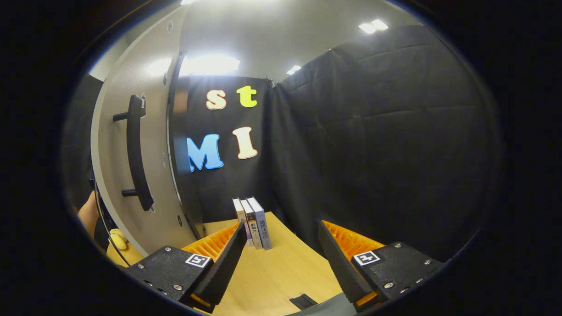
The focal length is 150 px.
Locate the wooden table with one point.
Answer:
(275, 274)

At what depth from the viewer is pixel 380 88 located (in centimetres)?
50.6

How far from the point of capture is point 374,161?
0.598 m

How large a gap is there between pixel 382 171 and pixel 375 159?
7.4 centimetres

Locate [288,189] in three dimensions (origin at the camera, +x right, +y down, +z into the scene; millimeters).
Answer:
(56, 272, 1106)

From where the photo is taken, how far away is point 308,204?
3.306 feet

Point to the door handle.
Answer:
(136, 150)

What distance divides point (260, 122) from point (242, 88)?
448mm

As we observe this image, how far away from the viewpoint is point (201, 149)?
999 millimetres

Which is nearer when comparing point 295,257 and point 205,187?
point 295,257

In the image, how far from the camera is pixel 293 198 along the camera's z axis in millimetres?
1075

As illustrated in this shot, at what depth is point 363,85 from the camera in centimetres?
58.5

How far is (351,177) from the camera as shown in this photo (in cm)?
71.6

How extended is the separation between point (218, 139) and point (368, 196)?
3.608ft

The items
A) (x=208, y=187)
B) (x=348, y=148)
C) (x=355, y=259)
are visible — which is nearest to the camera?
(x=355, y=259)

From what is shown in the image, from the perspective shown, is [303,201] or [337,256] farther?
[303,201]

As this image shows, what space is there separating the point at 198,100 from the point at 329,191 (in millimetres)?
1283

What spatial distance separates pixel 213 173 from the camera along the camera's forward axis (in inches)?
40.18

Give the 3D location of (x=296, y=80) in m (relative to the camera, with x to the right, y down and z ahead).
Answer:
(0.128, -0.722, 1.054)
